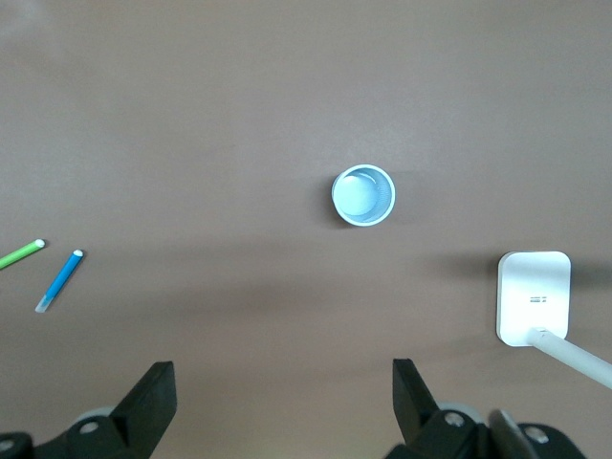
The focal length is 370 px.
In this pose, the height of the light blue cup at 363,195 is 78 mm.
